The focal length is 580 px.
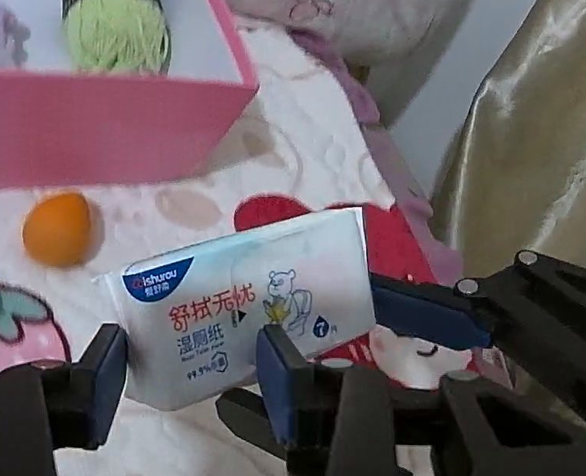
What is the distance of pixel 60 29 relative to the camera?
1.369 feet

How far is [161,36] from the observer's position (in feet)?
1.315

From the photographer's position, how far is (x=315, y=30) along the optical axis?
1.927ft

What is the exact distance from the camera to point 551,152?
754mm

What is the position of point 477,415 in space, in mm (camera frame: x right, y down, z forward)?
(30, 28, 86)

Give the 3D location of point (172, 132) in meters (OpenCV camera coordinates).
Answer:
(-0.074, -0.065, 0.351)

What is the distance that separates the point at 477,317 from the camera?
0.591 feet

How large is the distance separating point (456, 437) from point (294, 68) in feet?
1.644

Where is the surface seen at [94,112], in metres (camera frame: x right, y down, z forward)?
(-0.107, -0.069, 0.298)

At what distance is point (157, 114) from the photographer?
327 mm

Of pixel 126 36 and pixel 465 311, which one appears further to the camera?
pixel 126 36

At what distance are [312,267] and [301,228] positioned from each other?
1.2cm

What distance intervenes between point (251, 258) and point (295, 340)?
0.029 m

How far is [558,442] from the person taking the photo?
0.080 meters

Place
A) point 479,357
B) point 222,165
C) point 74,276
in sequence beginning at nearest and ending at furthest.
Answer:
1. point 74,276
2. point 222,165
3. point 479,357

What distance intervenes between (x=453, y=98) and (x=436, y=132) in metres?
0.072

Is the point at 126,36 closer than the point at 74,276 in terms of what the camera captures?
No

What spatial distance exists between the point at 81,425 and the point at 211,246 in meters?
0.068

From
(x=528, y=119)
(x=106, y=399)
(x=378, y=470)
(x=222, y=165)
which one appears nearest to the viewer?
(x=378, y=470)

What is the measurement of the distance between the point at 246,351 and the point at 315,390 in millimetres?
53

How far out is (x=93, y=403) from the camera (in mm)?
96

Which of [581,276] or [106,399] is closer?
[106,399]

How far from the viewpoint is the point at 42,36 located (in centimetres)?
40.4
